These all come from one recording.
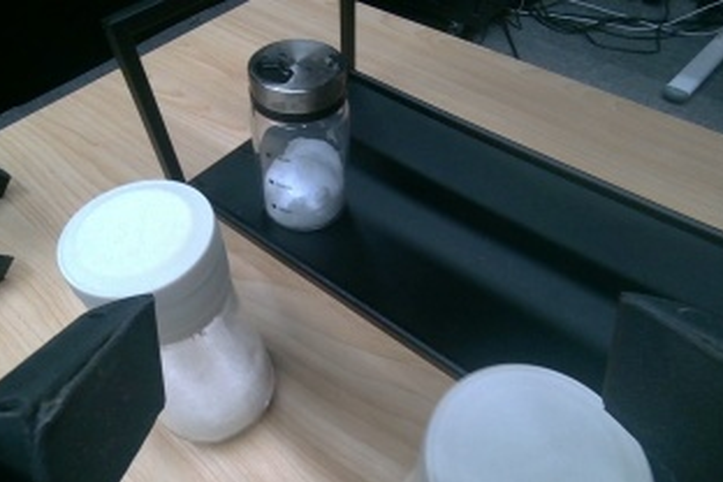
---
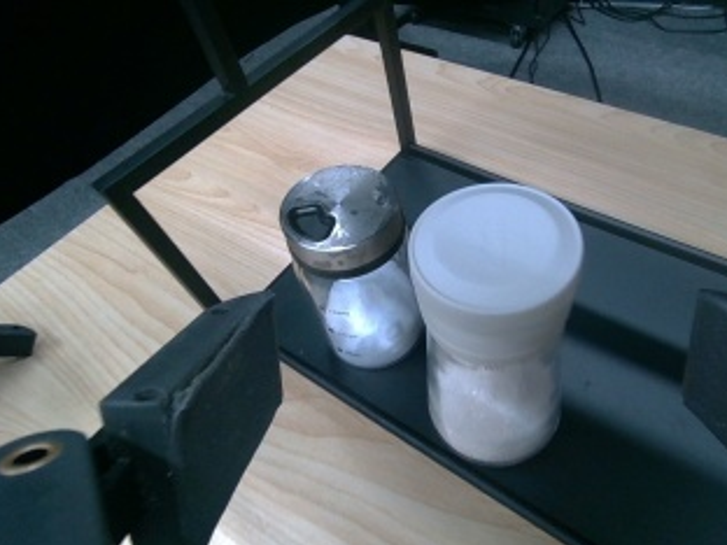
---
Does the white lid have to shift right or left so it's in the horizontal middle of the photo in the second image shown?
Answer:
Left.
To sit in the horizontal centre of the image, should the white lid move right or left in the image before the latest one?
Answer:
Right.
